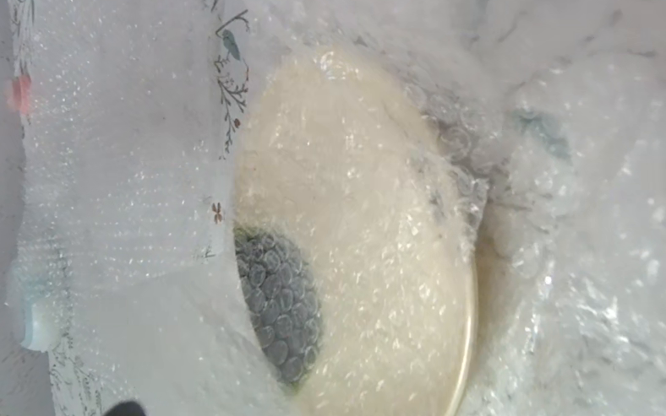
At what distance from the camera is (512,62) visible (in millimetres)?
168

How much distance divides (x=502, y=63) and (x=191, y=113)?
23.8 cm

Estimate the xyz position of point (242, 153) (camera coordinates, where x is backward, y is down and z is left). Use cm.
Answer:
(-31.0, -2.9, 4.6)

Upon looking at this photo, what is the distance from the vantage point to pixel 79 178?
0.538 metres

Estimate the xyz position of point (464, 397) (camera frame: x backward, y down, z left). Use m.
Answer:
(-0.208, 0.061, -0.048)

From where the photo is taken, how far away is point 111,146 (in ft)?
1.604

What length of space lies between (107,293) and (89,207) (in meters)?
0.071

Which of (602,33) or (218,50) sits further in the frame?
(218,50)

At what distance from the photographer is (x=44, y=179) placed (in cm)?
63.2

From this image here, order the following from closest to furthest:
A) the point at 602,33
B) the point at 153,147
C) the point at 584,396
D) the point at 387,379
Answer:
the point at 602,33, the point at 584,396, the point at 387,379, the point at 153,147

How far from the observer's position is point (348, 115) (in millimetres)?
237

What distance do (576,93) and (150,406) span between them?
1.386 ft

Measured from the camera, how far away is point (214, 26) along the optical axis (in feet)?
1.073

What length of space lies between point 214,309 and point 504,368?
0.725 ft

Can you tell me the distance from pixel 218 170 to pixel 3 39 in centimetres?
64.7

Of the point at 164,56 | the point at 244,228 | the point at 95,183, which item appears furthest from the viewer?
the point at 95,183

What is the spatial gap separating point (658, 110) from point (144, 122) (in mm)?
369

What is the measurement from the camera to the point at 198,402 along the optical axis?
1.347 ft

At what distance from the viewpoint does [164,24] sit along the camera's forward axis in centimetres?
38.1

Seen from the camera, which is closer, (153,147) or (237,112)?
(237,112)

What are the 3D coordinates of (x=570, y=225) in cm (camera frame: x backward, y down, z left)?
(-16.2, 0.5, -7.1)

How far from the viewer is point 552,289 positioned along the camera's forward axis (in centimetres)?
17.1
